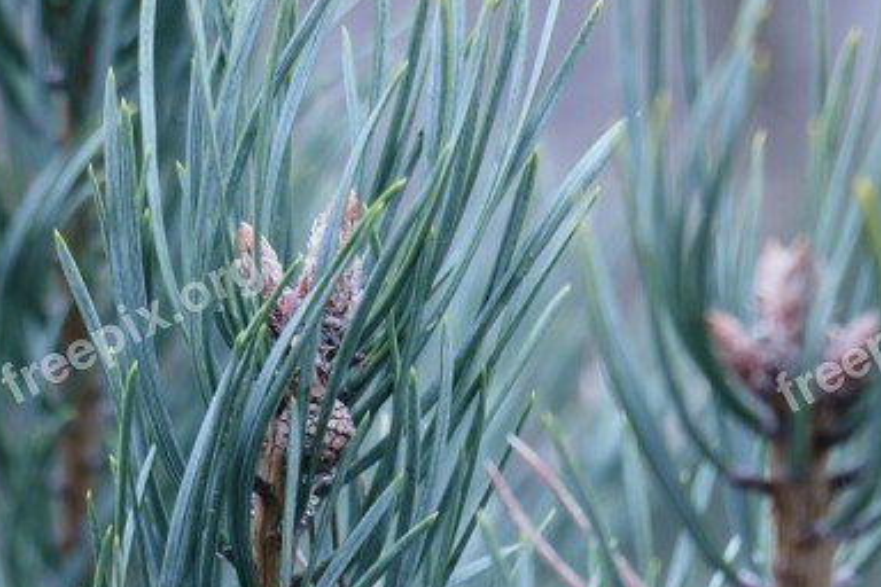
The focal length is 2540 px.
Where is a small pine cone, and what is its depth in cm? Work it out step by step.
Pixel: (783, 296)
Opposite edges: (778, 363), (785, 244)
Apparent size = sqrt((785 - 778)^2 + (363 - 244)^2) = 119 px
Actual size ≈ 1.1 cm
Depth = focal length * actual size / apparent size = 2540 * 1.1 / 119 = 23.5 cm
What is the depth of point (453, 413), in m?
0.227
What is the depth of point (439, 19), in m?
0.220
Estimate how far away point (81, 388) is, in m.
0.305
